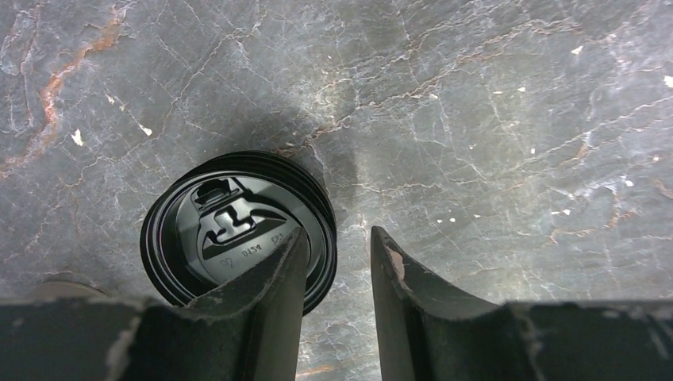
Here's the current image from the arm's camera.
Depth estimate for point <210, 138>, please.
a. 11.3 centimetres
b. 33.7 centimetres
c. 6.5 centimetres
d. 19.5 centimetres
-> d
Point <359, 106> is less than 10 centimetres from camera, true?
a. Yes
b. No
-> b
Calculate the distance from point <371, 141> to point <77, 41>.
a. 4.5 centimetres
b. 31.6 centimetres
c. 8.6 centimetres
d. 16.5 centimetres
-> d
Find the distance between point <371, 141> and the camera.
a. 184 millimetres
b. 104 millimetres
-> a
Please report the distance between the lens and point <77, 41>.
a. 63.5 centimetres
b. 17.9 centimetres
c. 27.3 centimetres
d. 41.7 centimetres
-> b
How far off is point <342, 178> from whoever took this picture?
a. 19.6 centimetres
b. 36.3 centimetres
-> a
